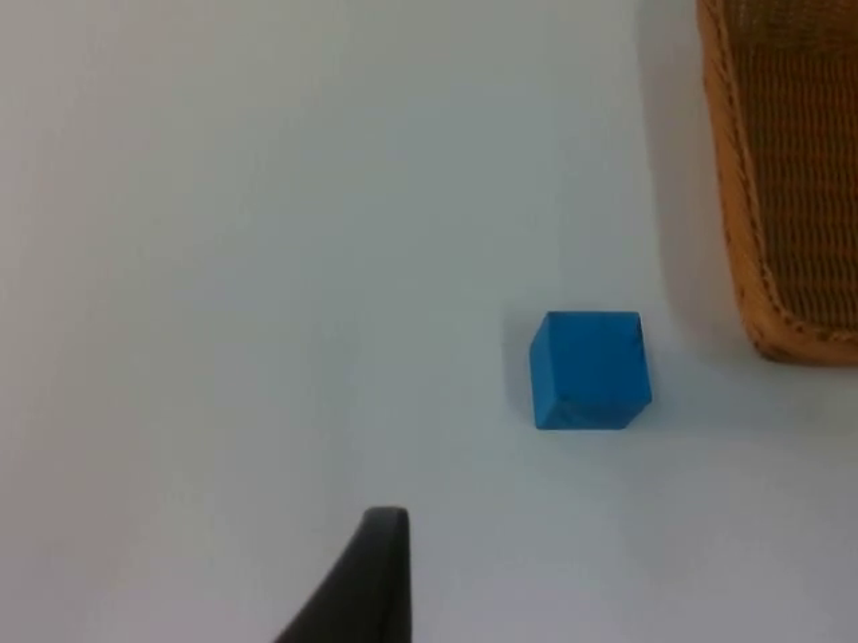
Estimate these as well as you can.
[request] How wide do my fingers need to spread to hold the blue cube near (590, 370) (millimeters)?
[reply] about 63 millimetres
[request] How far does the blue cube near (590, 370) lie from the point of view of this shot (millimeters)?
[reply] about 410 millimetres
